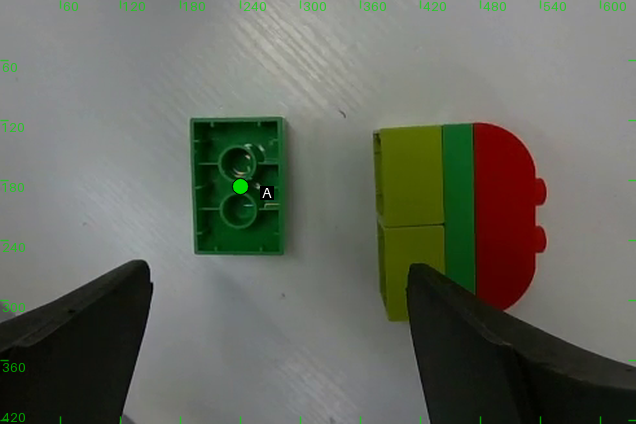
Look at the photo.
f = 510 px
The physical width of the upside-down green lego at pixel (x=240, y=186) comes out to 3 centimetres.
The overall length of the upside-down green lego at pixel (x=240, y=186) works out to 5 centimetres.
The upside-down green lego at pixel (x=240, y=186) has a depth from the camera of 18 centimetres.
